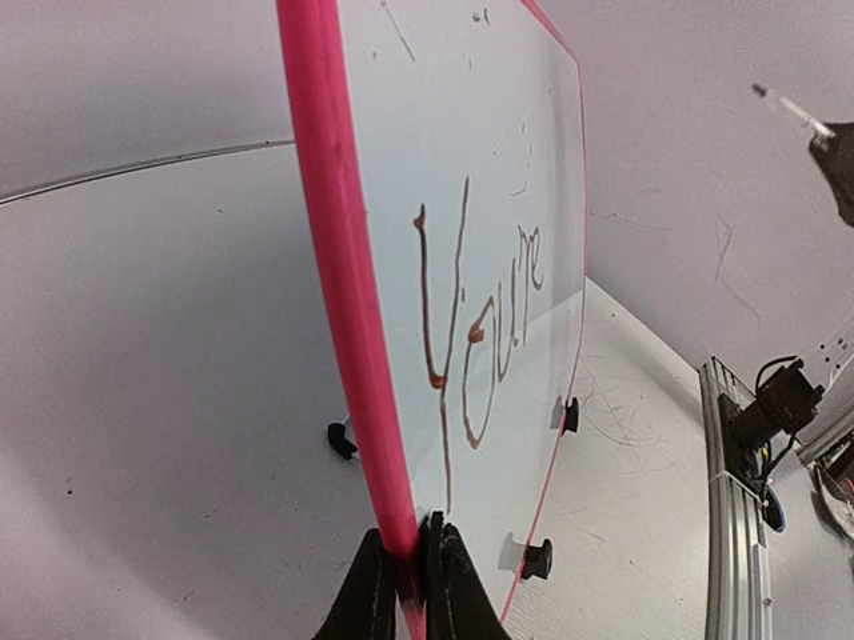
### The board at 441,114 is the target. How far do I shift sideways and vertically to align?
Right: 0.5cm and up: 8.6cm.

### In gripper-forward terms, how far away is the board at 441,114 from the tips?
3.0cm.

